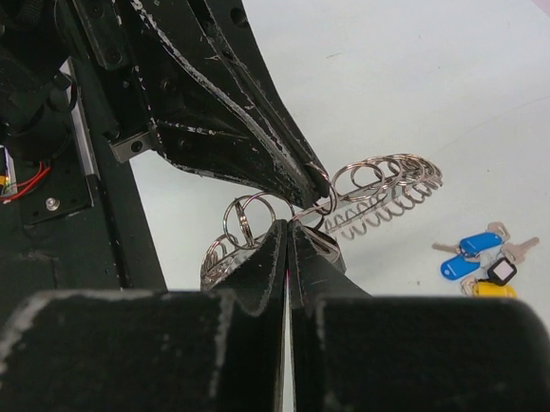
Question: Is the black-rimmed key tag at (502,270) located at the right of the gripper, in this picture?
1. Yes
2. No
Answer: 1. Yes

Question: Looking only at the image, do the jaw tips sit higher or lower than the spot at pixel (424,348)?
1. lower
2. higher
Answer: 2. higher

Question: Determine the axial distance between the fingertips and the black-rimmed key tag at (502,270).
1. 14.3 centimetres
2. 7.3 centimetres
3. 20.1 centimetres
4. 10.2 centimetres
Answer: 4. 10.2 centimetres

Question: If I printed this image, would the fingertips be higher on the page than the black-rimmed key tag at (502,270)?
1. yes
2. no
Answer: 1. yes

